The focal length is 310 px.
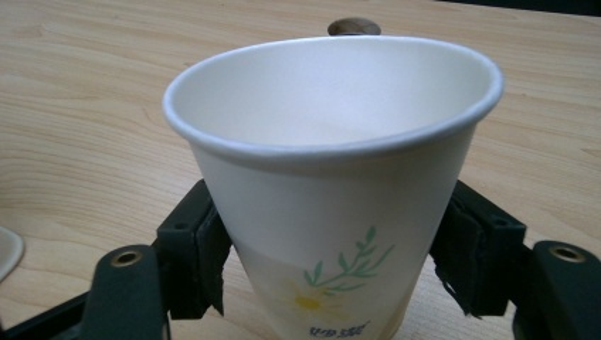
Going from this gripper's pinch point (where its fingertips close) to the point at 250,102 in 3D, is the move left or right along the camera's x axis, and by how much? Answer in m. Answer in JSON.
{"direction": "left", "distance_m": 0.023}

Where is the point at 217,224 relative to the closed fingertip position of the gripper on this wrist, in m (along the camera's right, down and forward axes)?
(-0.030, 0.007, -0.033)

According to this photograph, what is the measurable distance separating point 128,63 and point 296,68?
0.796 feet

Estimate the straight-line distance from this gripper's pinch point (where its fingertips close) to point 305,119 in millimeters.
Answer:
28

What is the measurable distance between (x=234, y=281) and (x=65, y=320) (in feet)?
0.292

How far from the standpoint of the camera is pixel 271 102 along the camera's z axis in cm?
9.2

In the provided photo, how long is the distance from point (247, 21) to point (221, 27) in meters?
0.026

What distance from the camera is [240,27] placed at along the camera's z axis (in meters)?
0.303

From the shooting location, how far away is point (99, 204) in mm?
176

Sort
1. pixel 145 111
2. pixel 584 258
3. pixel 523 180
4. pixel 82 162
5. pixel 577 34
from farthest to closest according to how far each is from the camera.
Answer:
pixel 577 34 > pixel 145 111 > pixel 82 162 > pixel 523 180 > pixel 584 258

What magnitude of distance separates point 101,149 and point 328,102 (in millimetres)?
179

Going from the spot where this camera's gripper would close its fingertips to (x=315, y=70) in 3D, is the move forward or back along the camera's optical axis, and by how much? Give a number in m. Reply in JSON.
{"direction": "back", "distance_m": 0.019}

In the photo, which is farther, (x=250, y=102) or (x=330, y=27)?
(x=330, y=27)

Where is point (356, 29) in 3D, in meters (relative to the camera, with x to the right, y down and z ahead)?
(0.054, -0.135, 0.294)

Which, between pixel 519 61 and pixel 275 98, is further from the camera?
pixel 519 61

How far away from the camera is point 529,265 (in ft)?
0.212

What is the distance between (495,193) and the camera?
171mm

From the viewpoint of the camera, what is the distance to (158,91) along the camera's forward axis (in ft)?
0.798

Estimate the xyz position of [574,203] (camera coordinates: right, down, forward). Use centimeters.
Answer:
(14.8, 1.8, 16.5)

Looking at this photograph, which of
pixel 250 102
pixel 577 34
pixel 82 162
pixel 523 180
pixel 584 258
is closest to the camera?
pixel 584 258

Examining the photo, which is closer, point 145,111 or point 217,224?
point 217,224

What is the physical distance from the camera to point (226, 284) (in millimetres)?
144

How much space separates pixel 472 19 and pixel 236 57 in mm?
301

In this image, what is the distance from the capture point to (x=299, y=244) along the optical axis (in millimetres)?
58

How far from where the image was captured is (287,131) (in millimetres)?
96

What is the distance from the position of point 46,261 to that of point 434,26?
342mm

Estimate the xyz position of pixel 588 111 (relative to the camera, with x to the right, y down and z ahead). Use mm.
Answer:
(197, -40, 209)
